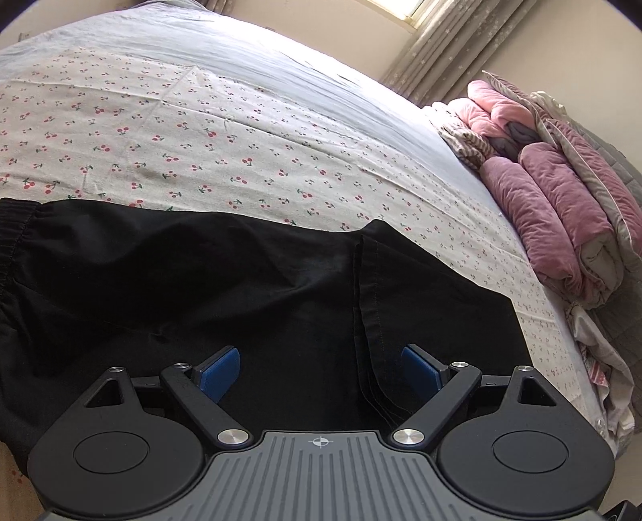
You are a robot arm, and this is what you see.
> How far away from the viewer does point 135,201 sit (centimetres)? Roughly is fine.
21 cm
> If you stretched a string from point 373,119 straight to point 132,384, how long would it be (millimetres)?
789 mm
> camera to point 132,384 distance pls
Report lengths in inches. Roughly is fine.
3 in
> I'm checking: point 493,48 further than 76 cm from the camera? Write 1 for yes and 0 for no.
1
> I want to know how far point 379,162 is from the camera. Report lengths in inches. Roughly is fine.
20 in
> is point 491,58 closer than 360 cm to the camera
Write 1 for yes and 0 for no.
1
